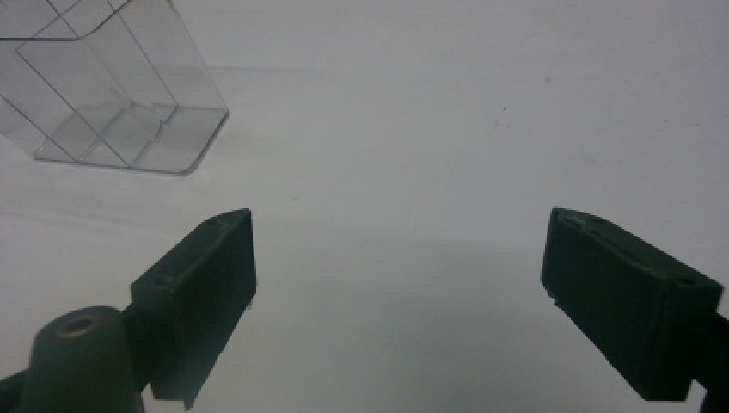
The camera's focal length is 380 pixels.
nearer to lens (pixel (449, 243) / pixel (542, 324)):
Pixel (542, 324).
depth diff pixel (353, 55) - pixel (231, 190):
64 mm.
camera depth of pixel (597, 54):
235 mm.
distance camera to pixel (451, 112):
226 mm.
